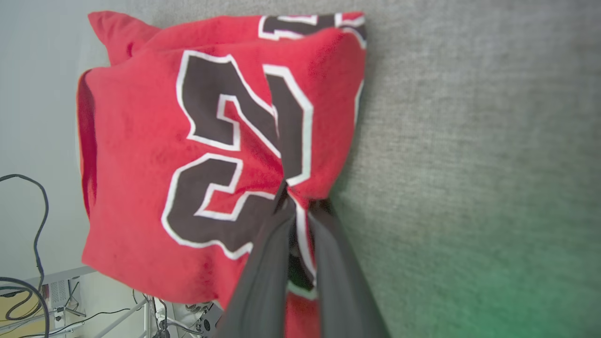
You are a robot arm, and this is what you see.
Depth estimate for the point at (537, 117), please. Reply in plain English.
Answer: Maybe 52 millimeters.
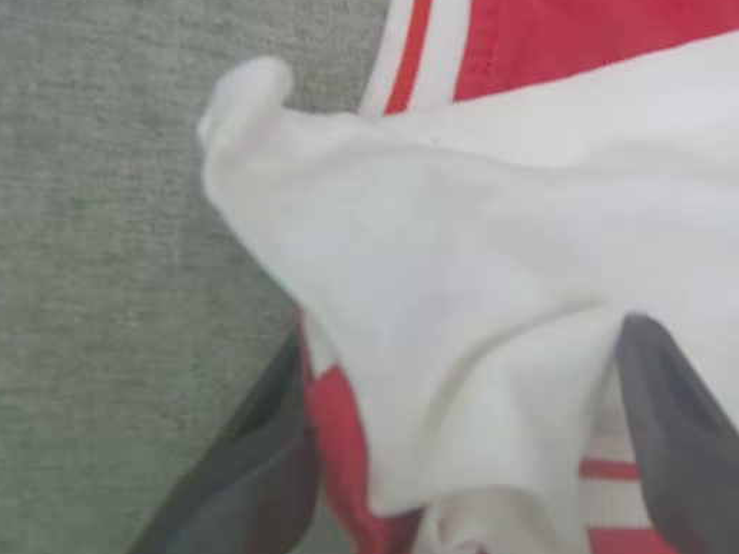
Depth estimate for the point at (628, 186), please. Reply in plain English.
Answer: Maybe 122 millimeters.
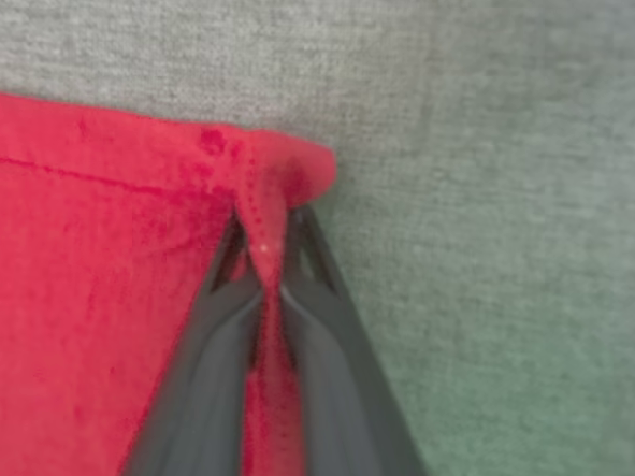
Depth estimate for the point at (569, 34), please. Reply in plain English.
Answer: Maybe 85 millimeters.
